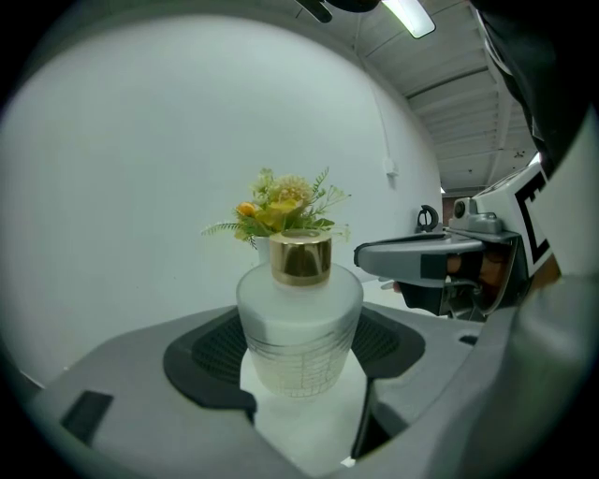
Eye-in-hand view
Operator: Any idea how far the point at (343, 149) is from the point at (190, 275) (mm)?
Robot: Estimated: 701 mm.
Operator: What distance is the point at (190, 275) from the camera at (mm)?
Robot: Depth: 315 mm.
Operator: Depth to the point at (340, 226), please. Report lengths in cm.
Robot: It's roughly 54 cm from the lens.
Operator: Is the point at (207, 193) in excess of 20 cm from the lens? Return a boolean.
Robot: true
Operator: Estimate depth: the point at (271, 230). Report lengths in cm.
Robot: About 19 cm.
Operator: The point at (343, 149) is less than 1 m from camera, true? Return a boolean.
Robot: true
